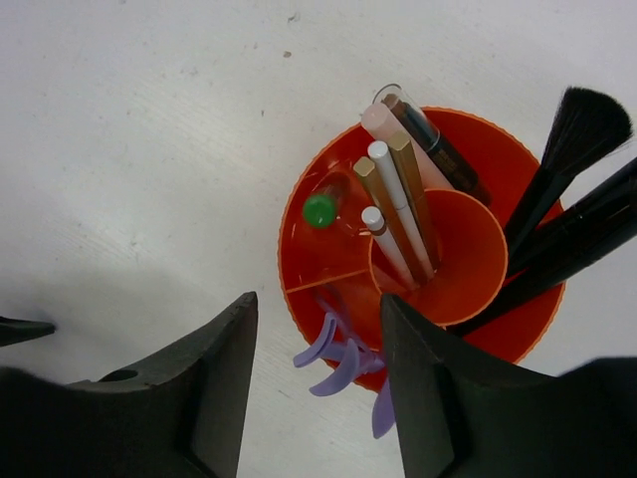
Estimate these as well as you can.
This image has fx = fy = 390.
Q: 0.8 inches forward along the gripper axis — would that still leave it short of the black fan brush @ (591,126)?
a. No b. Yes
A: b
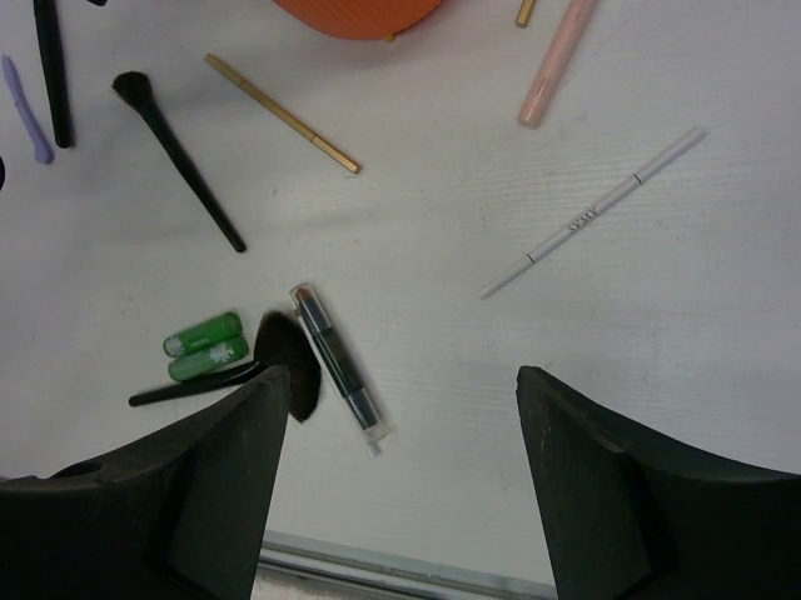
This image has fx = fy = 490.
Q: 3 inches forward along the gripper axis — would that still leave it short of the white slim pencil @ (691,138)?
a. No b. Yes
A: b
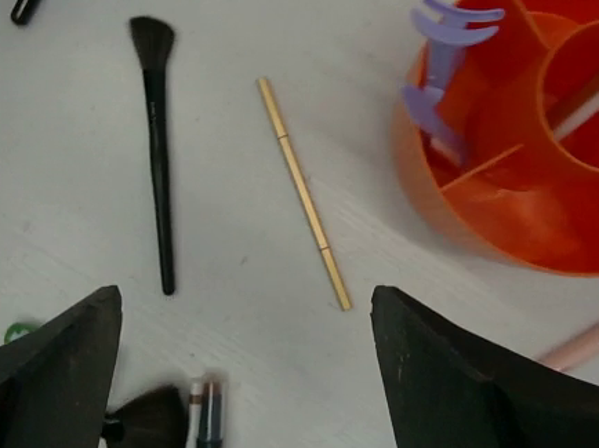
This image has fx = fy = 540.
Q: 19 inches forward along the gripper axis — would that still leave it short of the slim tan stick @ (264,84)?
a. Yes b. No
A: b
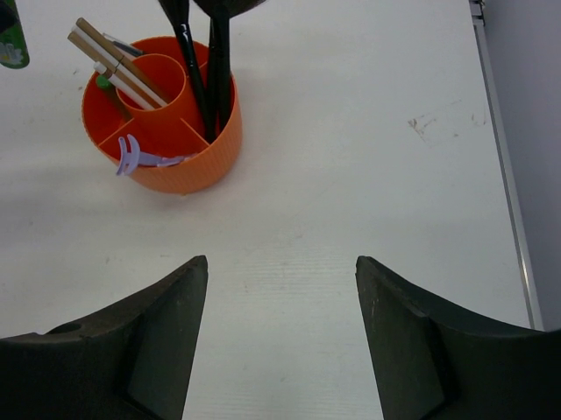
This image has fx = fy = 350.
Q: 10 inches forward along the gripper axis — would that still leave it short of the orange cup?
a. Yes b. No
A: b
